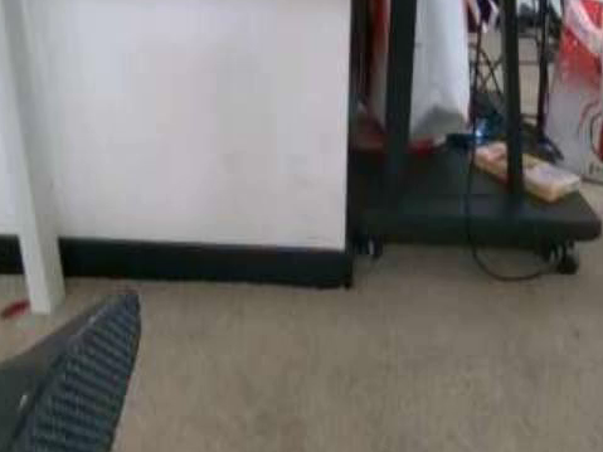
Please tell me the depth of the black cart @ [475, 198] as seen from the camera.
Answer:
1.017 m
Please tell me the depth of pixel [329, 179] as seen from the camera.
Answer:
0.896 m
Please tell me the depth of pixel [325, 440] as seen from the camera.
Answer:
0.688 m
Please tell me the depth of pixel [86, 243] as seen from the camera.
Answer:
0.942 m
